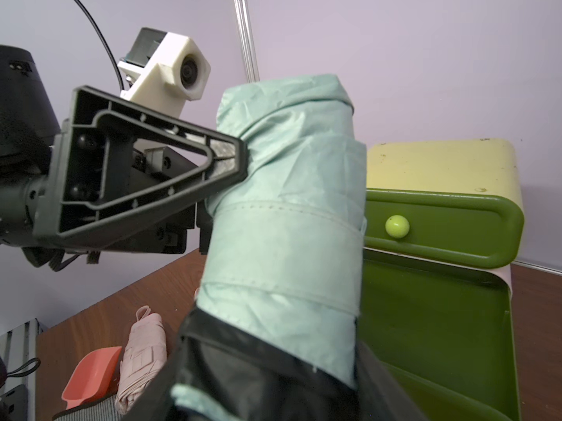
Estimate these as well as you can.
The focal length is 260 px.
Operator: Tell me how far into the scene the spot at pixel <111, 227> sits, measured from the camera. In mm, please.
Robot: 103 millimeters
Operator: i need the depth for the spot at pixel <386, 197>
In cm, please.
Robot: 30.2 centimeters
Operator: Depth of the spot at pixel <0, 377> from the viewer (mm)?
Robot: 301 millimeters
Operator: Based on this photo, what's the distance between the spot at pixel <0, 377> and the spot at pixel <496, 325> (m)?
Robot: 0.584 meters
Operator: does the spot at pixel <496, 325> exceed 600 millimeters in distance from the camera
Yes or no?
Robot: no
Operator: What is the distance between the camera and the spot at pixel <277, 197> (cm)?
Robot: 8.6 centimeters
